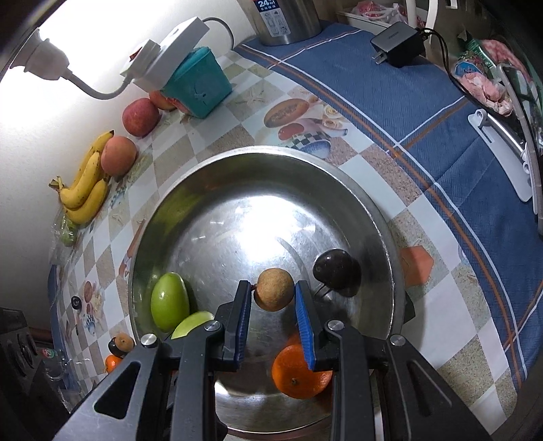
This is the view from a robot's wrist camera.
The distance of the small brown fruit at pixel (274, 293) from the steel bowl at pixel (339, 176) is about 3.3 in.
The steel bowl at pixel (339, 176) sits 5.0 in from the camera.
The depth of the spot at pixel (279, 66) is 9.2 in.
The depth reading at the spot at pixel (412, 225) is 5.2 in.
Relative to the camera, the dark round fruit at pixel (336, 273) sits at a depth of 5.0 in.
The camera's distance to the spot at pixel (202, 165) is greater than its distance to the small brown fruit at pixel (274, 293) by 2.3 in.
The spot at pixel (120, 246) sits 9.8 in from the camera.
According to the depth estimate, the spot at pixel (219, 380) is 6.0 in from the camera.
